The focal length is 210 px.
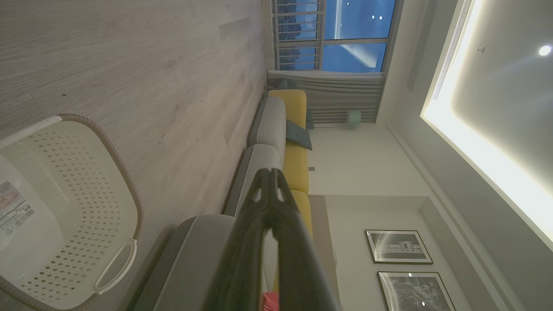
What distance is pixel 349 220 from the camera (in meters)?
2.867

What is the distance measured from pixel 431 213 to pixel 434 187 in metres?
0.415

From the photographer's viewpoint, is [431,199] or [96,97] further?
[431,199]

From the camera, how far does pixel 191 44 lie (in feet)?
3.420

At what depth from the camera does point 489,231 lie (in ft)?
7.367

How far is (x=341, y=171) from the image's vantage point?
127.32 inches

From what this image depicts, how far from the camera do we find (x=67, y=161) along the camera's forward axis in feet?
1.332

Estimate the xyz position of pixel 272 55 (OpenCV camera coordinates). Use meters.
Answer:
(-0.038, -1.718, 3.854)

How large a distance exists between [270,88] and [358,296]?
10.608 feet

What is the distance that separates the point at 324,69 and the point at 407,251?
3494 millimetres

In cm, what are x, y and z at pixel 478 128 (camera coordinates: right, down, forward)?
(272.7, -26.7, 269.6)

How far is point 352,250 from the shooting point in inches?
99.79

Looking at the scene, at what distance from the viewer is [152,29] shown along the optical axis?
747 millimetres

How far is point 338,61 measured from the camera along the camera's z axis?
4.279 m

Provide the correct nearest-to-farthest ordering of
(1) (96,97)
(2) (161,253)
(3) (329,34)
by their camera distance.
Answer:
(1) (96,97) → (2) (161,253) → (3) (329,34)

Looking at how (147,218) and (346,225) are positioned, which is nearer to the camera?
(147,218)

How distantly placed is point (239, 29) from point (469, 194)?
10.906ft

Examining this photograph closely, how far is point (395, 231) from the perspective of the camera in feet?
8.971

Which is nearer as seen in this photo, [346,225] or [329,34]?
[346,225]

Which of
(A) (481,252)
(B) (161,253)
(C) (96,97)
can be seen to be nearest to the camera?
(C) (96,97)

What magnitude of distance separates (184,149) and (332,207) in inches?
98.74

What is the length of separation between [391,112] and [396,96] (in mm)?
335

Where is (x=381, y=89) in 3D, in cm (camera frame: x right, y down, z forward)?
(203.6, -112.7, 395.6)
